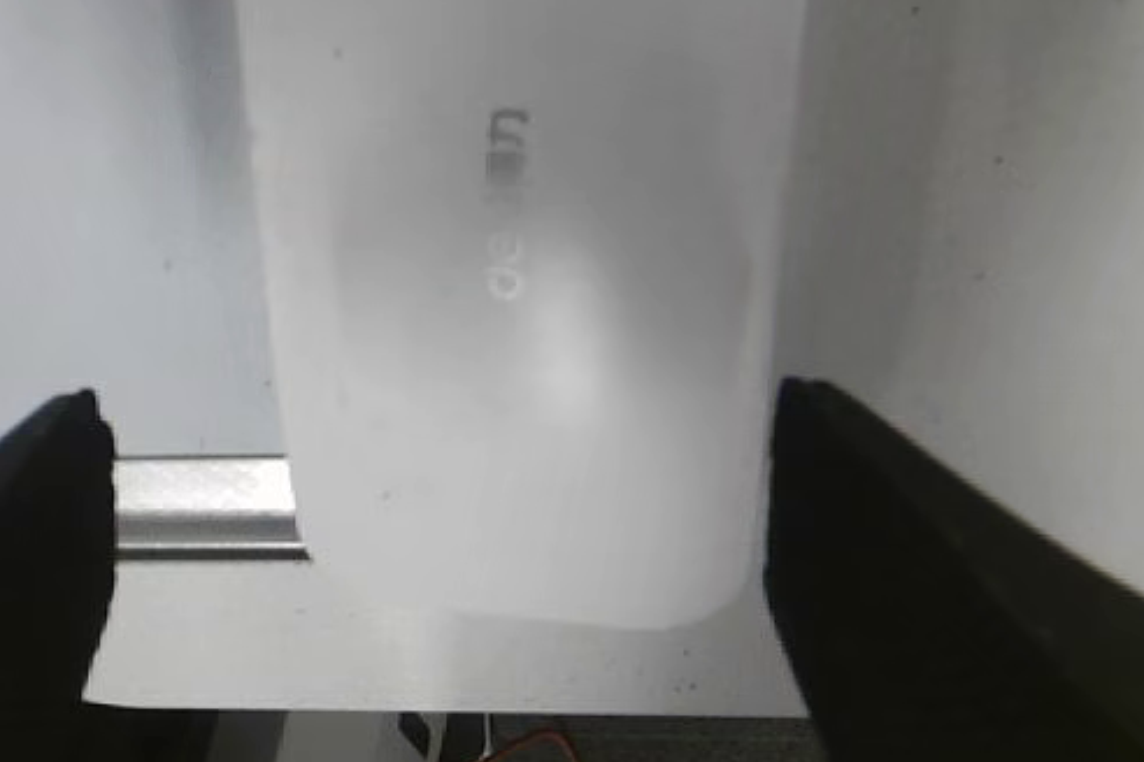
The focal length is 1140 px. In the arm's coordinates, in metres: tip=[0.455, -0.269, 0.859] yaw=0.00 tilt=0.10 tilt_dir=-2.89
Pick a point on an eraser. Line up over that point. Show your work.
Eraser: pixel (512, 61)
Spot straight below the gripper: (455, 309)
Error right in the picture: about 0.007 m
Error up in the picture: about 0.034 m
Picture right, in the arm's axes = (cos(yaw), sin(yaw)) = (cos(0.00), sin(0.00)) = (1.000, 0.000)
Picture up, in the arm's axes = (-sin(yaw), cos(yaw)) = (0.000, 1.000)
Move = error right * picture right + error up * picture up = 0.007 * (1.000, 0.000) + 0.034 * (0.000, 1.000) = (0.007, 0.034) m
Goal = tip + move = (0.455, -0.269) + (0.007, 0.034) = (0.462, -0.235) m
Length of the move = sqrt(0.007^2 + 0.034^2) = 0.035 m
Lined up before moving (within 0.02 m)? 0.035 >= 0.02, so no
